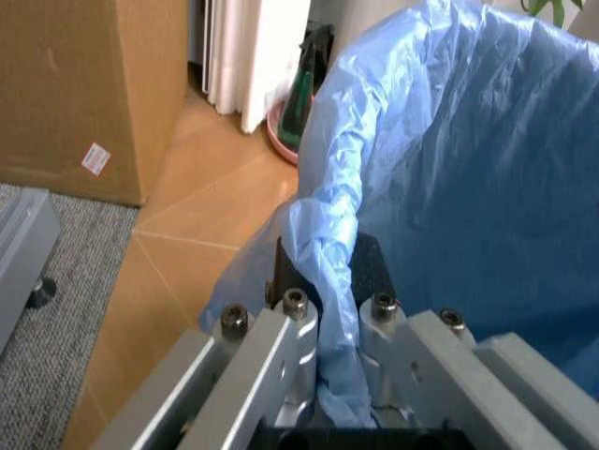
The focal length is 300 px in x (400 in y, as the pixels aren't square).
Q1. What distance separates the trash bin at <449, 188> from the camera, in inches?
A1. approx. 7.8 in

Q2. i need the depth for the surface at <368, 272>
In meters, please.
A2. approx. 0.105 m

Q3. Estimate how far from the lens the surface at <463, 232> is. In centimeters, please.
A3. approx. 21.2 cm

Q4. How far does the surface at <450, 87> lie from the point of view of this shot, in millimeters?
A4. approx. 157 mm

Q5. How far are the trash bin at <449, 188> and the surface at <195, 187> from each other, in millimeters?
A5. approx. 525 mm

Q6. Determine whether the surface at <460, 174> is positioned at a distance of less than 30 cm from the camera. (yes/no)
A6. yes

